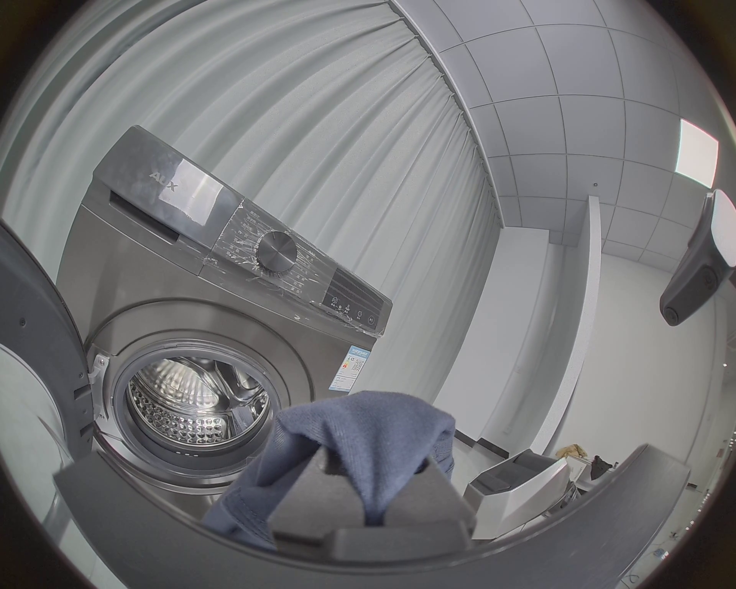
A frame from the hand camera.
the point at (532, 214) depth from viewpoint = 2.15 meters.
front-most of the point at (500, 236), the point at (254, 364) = The point at (254, 364).
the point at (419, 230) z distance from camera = 1.28 meters.
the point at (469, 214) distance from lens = 1.77 meters.
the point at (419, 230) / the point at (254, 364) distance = 1.24 meters.
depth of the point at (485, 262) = 2.31 meters.
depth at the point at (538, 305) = 2.07 meters.
